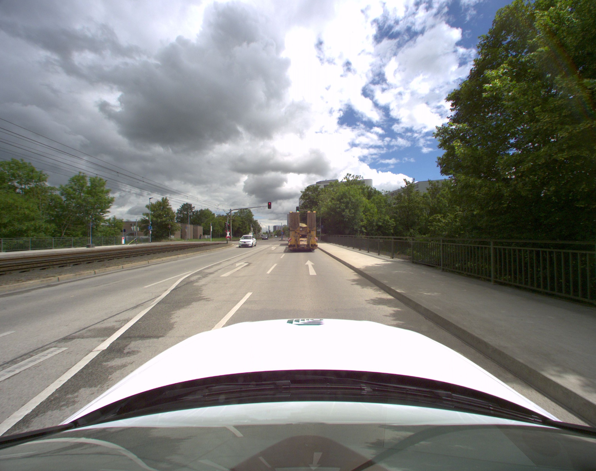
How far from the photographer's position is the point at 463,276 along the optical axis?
7002mm

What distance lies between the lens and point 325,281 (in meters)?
7.29

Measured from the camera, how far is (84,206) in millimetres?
29796

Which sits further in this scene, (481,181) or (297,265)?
(297,265)

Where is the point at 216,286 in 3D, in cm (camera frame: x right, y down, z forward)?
(-262, 159, 682)

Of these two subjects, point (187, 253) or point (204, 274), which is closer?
point (204, 274)

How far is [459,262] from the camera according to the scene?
7.47m

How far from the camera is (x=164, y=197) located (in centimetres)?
4801

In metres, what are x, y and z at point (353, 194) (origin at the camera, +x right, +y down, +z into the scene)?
(8.12, -6.09, 34.99)

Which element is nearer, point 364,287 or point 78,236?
point 364,287

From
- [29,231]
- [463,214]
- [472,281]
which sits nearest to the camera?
[472,281]

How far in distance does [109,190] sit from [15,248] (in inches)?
621

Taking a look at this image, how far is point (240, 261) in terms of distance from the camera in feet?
42.7

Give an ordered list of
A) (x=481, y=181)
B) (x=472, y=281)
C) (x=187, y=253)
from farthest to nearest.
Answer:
(x=187, y=253) → (x=472, y=281) → (x=481, y=181)

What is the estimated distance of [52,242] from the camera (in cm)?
2352

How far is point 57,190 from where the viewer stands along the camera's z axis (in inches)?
1257

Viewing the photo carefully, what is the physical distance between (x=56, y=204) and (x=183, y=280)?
3620cm

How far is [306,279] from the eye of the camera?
7.62 meters

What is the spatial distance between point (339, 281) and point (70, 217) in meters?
38.2

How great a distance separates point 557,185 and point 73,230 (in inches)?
1706

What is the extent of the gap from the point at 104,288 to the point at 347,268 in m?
8.57

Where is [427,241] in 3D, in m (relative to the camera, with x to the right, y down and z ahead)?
(5.56, 0.30, 9.93)

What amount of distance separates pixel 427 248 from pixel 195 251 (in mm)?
18303
